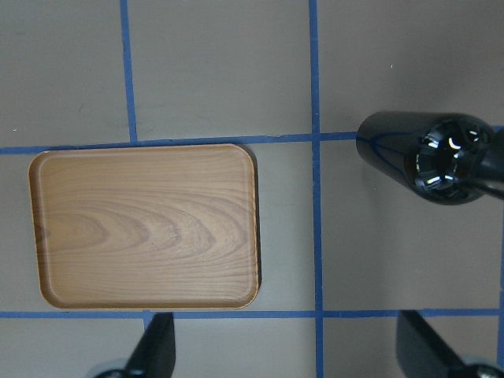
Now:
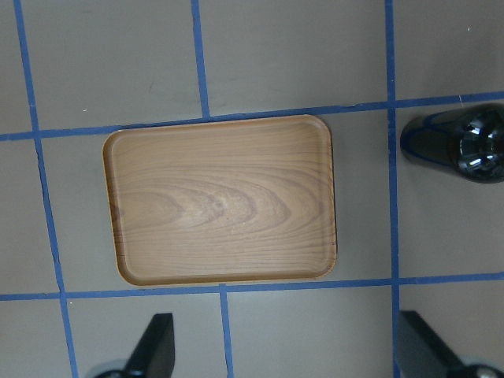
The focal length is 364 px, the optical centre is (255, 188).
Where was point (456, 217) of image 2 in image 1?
[379, 252]
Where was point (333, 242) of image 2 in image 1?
[256, 272]
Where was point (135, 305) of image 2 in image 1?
[58, 327]
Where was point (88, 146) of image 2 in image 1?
[16, 166]
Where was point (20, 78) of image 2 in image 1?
out of view
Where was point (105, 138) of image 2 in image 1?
[32, 159]
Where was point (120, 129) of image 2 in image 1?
[47, 150]
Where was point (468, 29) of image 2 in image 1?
[391, 66]
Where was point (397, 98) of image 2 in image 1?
[321, 131]
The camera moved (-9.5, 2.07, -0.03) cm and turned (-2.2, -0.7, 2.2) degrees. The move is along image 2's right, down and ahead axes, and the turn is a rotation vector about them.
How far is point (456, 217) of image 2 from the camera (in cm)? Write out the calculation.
Match in image 1: (379, 252)
Lens distortion: small
Without the rotation = (379, 252) rotated by (2.2, 0.7, -2.2) degrees = (385, 233)
Disparity in x = 385 − 456 = -71 px
Pixels from centre = 385 − 255 = 130 px
Depth = (focal length × move right − pixels from centre × move ahead) ÷ disparity = (364 × (-9.5) − 130 × (-0.03)) ÷ (-71) = (-3458 − (-3.9)) ÷ (-71) = -3454.1 ÷ (-71) = 48.6 cm
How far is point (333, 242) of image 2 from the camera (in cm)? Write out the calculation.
Match in image 1: (256, 272)
Lens distortion: small
Without the rotation = (256, 272) rotated by (2.2, 0.7, -2.2) degrees = (263, 257)
Disparity in x = 263 − 333 = -70 px
Pixels from centre = 263 − 255 = 8 px
Depth = (focal length × move right − pixels from centre × move ahead) ÷ disparity = (364 × (-9.5) − 8 × (-0.03)) ÷ (-70) = (-3458 − (-0.24)) ÷ (-70) = -3457.76 ÷ (-70) = 49.4 cm
